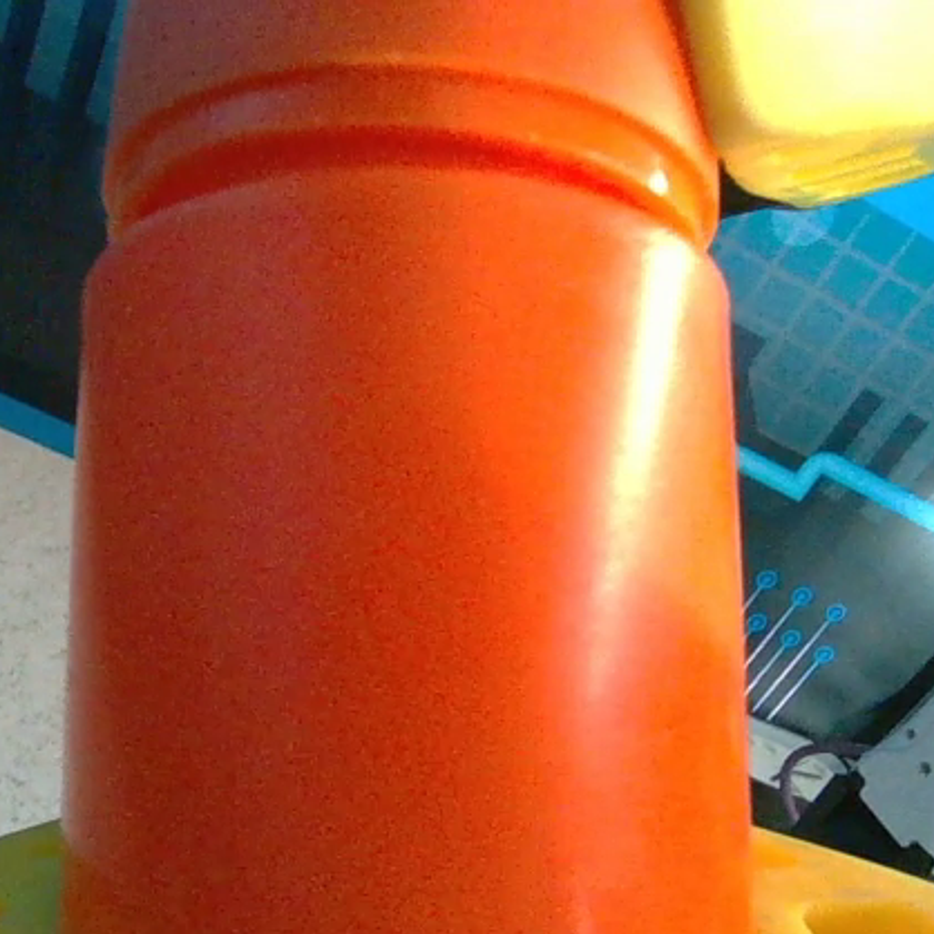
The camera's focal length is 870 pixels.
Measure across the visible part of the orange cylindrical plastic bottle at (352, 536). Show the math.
True span ≈ 4.4 cm
Endpoints: (77, 536), (736, 536)
Span in pixels = 736 − 77 = 659 px
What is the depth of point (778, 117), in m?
0.062
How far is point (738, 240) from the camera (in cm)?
61.2
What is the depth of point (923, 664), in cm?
77.2
